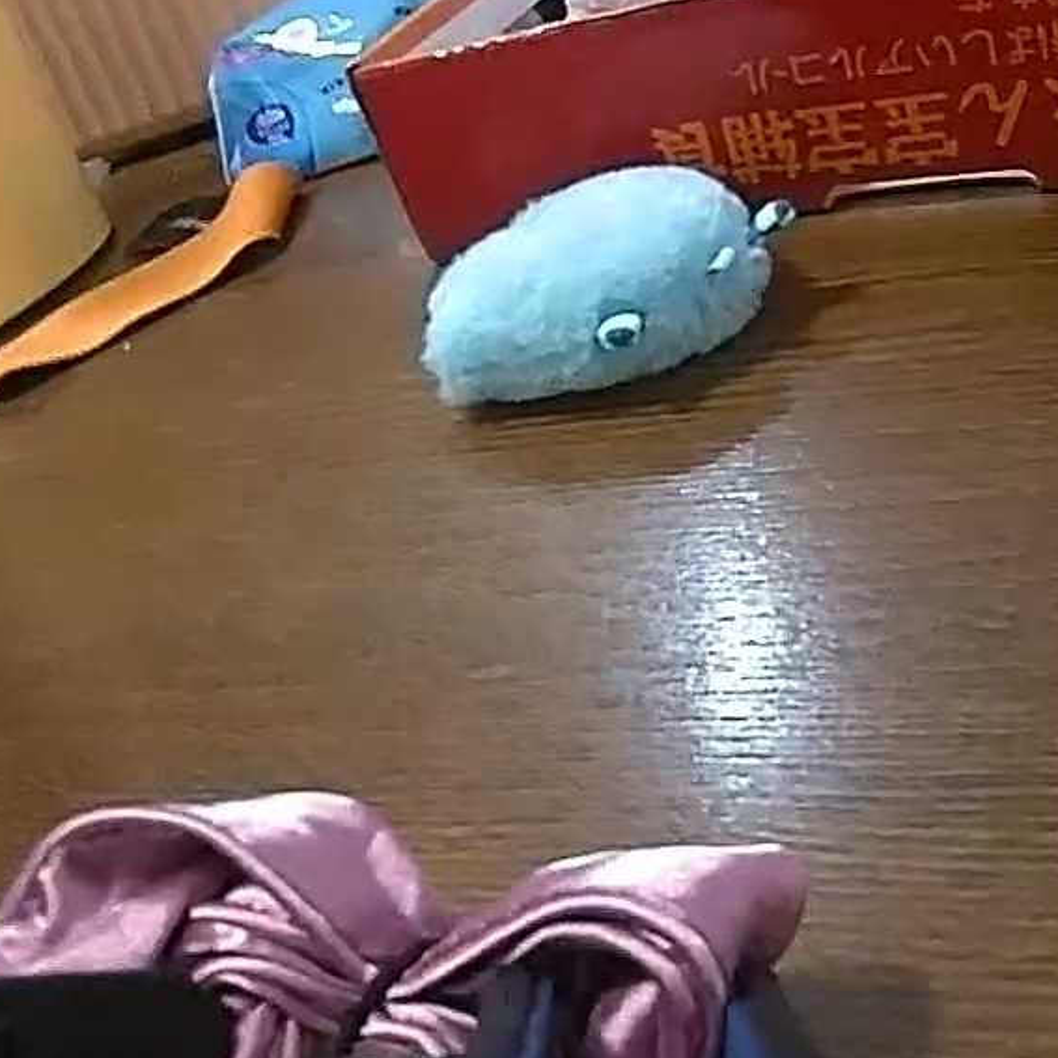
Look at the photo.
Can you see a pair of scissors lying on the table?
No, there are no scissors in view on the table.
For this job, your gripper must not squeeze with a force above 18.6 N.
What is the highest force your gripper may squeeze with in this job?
My gripper may squeeze with at most 18.6 N.
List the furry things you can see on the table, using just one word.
Toy
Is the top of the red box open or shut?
The top of the red box is open.
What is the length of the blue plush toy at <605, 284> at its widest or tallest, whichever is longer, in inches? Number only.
3.4
